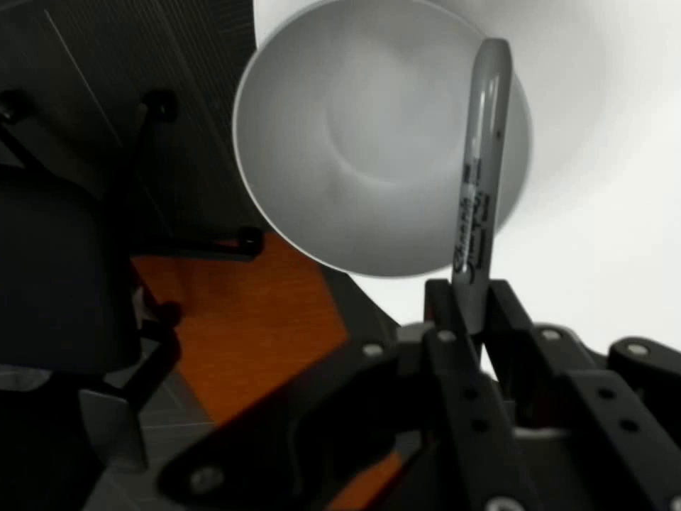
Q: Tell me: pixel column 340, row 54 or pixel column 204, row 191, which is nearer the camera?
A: Pixel column 340, row 54.
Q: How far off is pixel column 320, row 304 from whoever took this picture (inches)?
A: 54 inches.
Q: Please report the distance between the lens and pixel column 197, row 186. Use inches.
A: 50 inches.
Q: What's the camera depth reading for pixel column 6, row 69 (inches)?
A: 47 inches.
